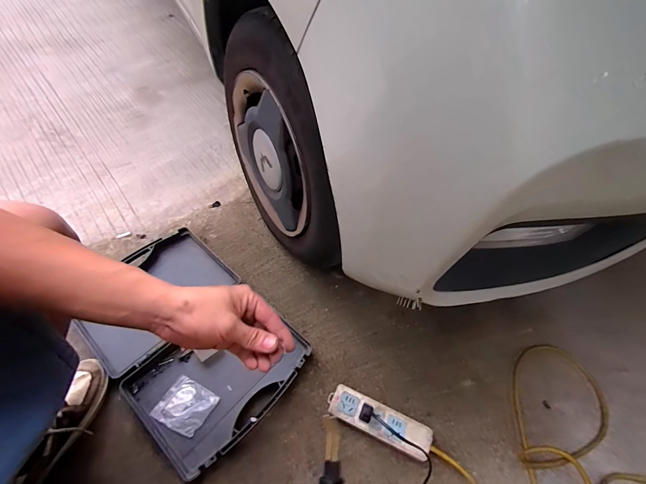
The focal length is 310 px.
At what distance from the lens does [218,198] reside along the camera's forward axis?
93.6 cm

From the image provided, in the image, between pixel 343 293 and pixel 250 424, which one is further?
pixel 343 293

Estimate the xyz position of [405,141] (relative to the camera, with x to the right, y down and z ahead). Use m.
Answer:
(0.110, -0.135, 0.419)

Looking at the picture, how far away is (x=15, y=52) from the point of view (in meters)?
1.22

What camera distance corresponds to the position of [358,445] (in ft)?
1.85

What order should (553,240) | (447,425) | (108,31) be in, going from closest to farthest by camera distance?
(553,240), (447,425), (108,31)

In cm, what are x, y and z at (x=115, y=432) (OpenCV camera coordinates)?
(-36.2, 33.3, 54.4)

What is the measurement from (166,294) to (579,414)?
0.79m

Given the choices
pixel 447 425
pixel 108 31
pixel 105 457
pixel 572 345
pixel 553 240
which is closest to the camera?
pixel 553 240

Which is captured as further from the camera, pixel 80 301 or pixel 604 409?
pixel 604 409

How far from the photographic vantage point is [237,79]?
23.67 inches

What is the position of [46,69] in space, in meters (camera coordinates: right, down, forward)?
(-1.067, -0.666, 1.202)

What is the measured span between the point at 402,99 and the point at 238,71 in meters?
0.36

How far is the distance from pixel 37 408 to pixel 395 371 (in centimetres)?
56.5

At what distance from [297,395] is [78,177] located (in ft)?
2.94

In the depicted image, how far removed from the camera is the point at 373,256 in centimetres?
41.7

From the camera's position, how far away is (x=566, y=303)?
2.559ft

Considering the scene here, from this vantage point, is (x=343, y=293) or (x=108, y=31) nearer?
(x=343, y=293)

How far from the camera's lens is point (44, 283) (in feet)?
0.89

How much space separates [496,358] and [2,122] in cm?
157.2

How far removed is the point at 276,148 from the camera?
0.57 meters

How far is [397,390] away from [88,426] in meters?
0.56

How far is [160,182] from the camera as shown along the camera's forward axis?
0.95 m
